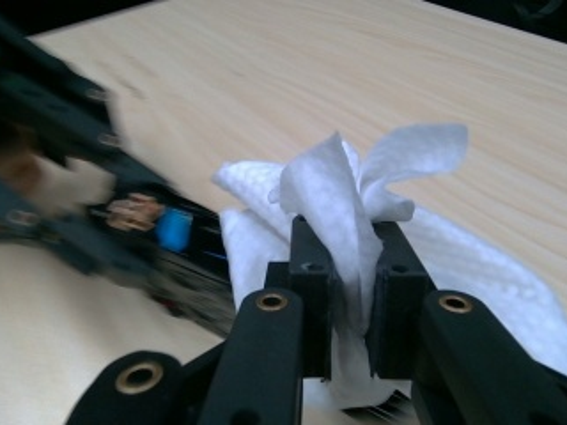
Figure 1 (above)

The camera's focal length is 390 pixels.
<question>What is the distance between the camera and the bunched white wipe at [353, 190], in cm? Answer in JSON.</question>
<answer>{"result_cm": 9}</answer>
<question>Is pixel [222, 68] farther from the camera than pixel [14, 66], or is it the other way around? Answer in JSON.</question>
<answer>{"result": "pixel [222, 68]"}</answer>
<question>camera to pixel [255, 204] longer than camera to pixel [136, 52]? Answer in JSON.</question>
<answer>{"result": false}</answer>
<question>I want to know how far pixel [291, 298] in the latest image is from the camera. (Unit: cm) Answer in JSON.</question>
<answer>{"result_cm": 7}</answer>
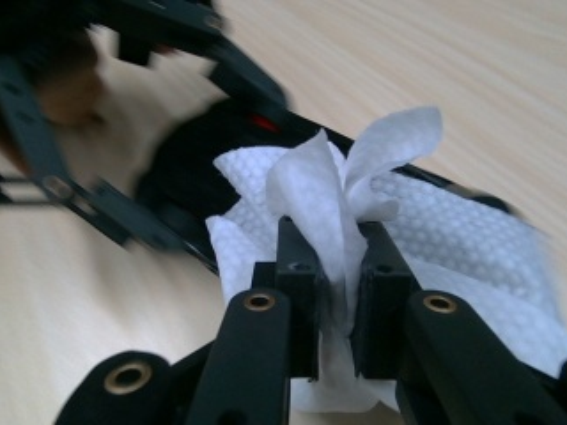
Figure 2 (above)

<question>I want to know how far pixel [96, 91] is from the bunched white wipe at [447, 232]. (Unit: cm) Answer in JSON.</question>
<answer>{"result_cm": 18}</answer>
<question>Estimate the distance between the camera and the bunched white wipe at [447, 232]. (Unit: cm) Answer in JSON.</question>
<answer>{"result_cm": 10}</answer>
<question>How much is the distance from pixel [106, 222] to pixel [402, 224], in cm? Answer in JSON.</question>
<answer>{"result_cm": 10}</answer>
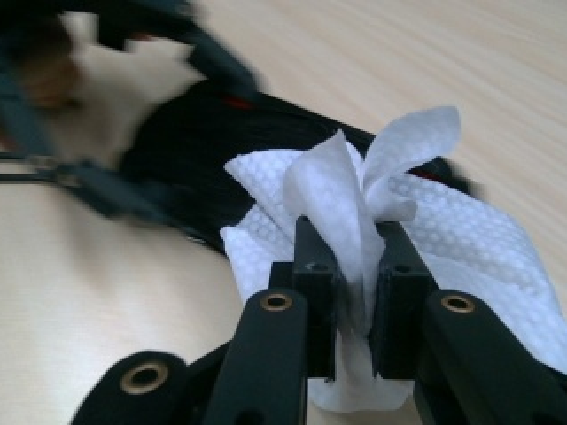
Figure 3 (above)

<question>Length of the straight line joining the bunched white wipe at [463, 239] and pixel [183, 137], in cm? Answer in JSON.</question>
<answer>{"result_cm": 13}</answer>
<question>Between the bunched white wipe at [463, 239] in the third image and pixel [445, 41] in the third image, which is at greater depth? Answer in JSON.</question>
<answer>{"result": "pixel [445, 41] in the third image"}</answer>
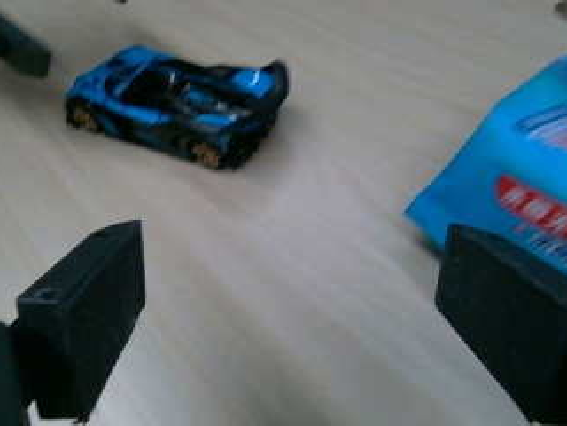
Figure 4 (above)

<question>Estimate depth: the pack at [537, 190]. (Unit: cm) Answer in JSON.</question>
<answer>{"result_cm": 14}</answer>
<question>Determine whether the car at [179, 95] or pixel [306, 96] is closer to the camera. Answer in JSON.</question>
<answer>{"result": "car at [179, 95]"}</answer>
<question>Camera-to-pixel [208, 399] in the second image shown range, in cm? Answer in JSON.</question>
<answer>{"result_cm": 5}</answer>
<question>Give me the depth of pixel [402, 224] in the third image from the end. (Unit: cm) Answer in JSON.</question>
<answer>{"result_cm": 11}</answer>
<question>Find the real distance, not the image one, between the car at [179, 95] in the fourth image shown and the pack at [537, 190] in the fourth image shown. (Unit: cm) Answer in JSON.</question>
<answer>{"result_cm": 18}</answer>
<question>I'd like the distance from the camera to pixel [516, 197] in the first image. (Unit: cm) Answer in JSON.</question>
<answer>{"result_cm": 22}</answer>
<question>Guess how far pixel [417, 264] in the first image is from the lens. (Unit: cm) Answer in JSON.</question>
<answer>{"result_cm": 7}</answer>
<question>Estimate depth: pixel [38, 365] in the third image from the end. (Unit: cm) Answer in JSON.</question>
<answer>{"result_cm": 14}</answer>
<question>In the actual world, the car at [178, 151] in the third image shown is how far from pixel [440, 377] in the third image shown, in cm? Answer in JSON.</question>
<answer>{"result_cm": 14}</answer>
